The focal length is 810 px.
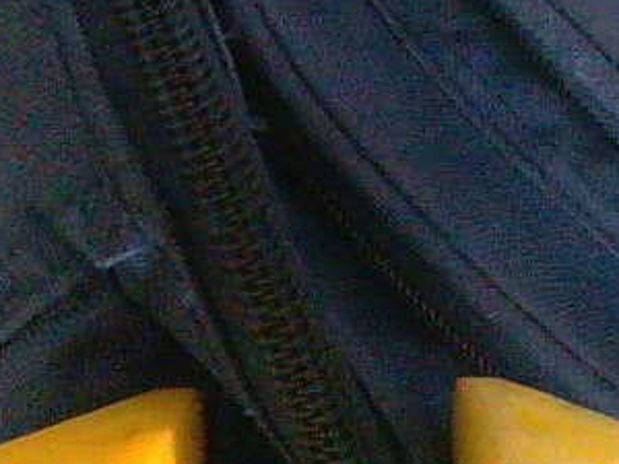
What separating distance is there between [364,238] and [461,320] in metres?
0.017

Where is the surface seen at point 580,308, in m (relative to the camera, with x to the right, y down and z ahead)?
(0.039, 0.011, 0.119)

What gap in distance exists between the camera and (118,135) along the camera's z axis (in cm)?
8.2

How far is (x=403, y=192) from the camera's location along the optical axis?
0.357ft

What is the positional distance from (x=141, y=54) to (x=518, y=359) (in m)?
0.068

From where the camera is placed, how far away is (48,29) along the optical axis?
84mm

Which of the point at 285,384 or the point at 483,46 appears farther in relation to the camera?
the point at 483,46

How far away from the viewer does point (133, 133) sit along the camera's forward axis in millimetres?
81

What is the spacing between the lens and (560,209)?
118 mm

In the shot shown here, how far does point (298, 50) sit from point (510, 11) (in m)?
0.030

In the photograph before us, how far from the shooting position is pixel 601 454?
0.075 m

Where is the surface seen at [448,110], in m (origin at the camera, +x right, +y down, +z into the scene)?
(0.020, -0.017, 0.113)

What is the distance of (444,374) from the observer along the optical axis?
0.359 feet

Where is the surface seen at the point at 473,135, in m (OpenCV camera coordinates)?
(0.023, -0.014, 0.114)

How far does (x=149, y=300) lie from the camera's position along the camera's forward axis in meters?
0.085

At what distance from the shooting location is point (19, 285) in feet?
0.308

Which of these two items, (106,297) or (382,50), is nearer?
(106,297)

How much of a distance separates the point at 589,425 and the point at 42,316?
0.196 feet

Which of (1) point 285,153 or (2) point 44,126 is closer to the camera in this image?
(2) point 44,126

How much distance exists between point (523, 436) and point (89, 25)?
0.059 meters
